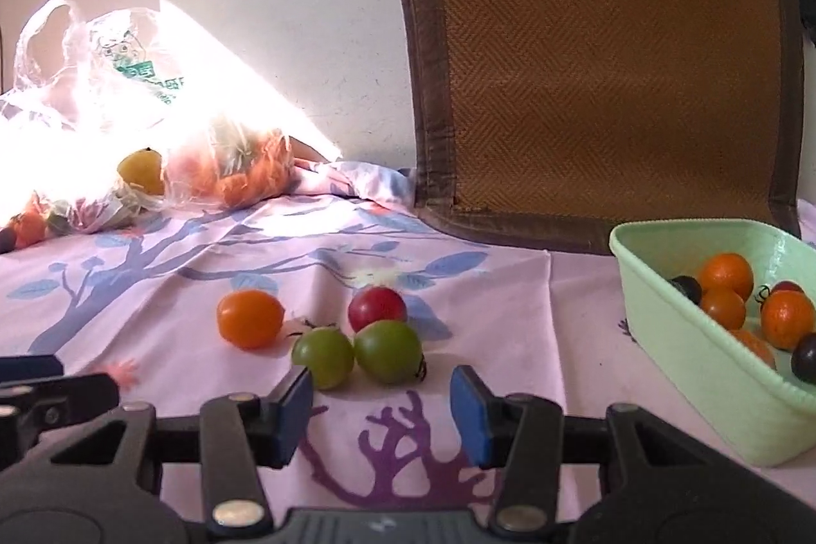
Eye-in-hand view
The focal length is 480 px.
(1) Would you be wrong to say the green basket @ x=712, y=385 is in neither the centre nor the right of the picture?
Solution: yes
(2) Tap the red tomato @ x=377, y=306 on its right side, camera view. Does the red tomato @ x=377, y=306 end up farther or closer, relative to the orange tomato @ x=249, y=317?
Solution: closer
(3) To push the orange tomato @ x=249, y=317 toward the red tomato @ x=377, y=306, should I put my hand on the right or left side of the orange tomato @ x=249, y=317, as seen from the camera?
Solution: left
